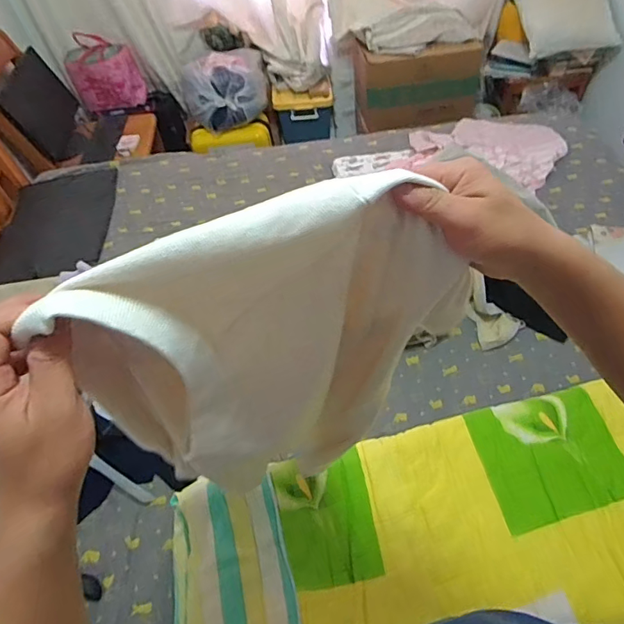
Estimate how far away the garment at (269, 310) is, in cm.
40.9
